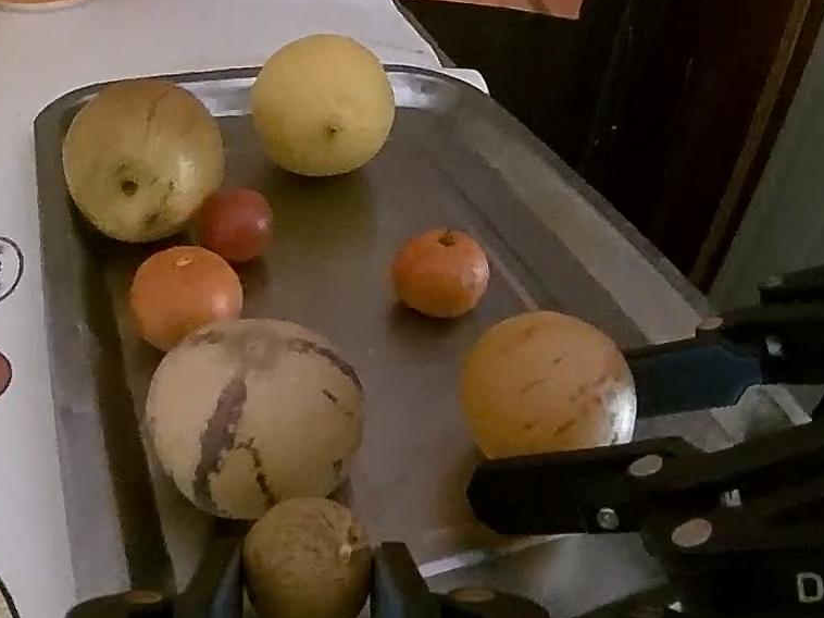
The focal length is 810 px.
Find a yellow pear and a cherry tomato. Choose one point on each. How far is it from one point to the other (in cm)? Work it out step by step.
Yellow pear: pixel (322, 104), depth ≈ 28.4 cm
Cherry tomato: pixel (237, 224), depth ≈ 25.9 cm
Difference across the image ≈ 5.7 cm
Depth difference = 28.4 - 25.9 = 2.5 cm
Straight-line distance = √(difference across the image² + depth difference²) = √(5.7² + 2.5²) = 6.2 cm
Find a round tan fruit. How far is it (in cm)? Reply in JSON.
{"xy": [545, 385], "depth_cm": 17.4}
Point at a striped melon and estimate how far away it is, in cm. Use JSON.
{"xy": [253, 418], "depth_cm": 16.9}
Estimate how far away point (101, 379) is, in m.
0.212
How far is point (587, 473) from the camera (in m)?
0.155
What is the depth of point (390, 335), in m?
0.251
